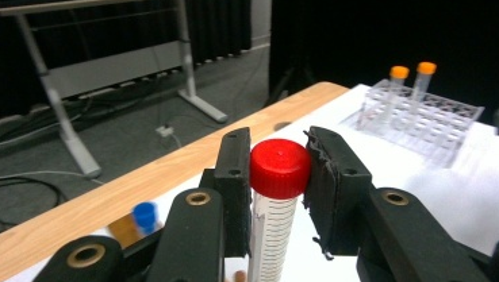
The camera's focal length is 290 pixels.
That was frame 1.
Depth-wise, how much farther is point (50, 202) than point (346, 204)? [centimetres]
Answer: by 116.0 centimeters
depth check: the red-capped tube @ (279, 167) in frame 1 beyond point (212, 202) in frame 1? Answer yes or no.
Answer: yes
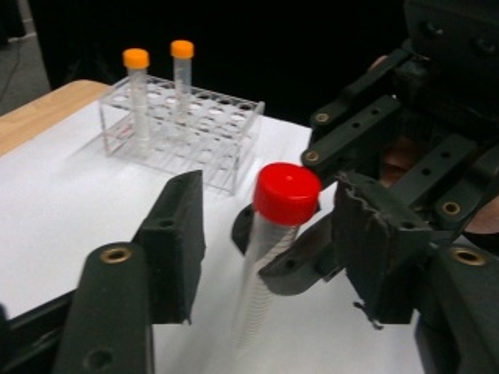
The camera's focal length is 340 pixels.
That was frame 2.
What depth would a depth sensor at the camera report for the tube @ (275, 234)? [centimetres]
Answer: I'd estimate 11.5 centimeters.
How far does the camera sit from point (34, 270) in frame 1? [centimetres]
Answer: I'd estimate 29.9 centimeters.
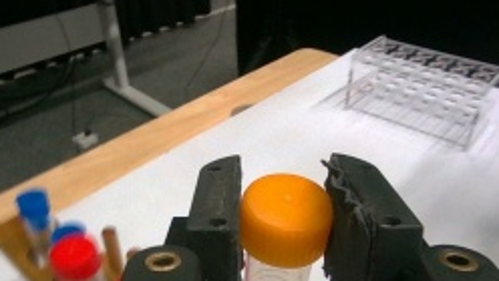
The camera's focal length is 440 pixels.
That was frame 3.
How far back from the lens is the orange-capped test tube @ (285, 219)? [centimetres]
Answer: Close to 8.9 centimeters.
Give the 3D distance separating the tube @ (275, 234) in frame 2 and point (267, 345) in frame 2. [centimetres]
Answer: About 15.6 centimeters, straight-line.
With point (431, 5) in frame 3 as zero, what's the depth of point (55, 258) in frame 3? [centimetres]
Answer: I'd say -93.1 centimeters.
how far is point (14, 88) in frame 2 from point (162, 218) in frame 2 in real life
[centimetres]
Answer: Best guess: 208.0 centimeters.
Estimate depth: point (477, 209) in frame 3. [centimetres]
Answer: Roughly 40.3 centimeters from the viewpoint.
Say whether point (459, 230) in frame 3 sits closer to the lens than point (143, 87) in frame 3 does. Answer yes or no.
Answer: yes
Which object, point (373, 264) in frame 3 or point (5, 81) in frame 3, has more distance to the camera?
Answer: Point (5, 81) in frame 3 sits farther back.
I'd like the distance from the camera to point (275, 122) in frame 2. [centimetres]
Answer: I'd estimate 48.8 centimeters.
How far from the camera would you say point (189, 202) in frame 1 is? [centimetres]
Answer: Close to 6.8 centimeters.
